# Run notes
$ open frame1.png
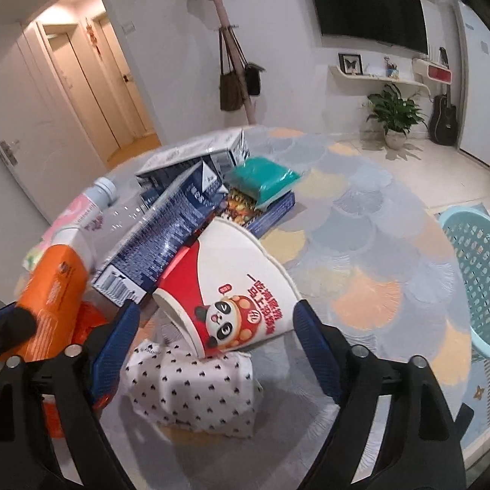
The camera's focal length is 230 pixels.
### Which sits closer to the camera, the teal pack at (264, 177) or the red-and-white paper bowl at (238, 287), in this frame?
It looks like the red-and-white paper bowl is nearer.

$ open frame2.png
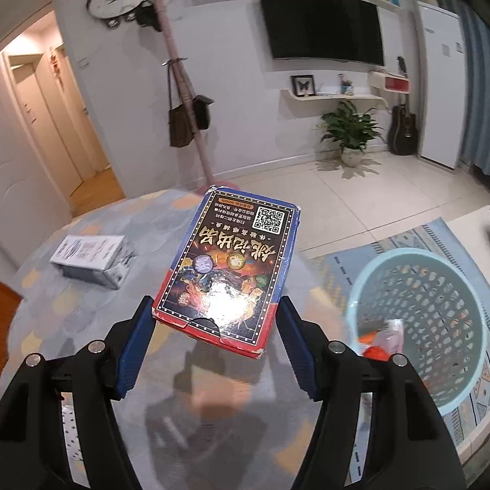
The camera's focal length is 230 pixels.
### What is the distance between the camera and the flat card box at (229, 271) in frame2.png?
It's about 11.5 cm away.

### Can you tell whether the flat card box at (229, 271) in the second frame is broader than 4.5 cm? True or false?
True.

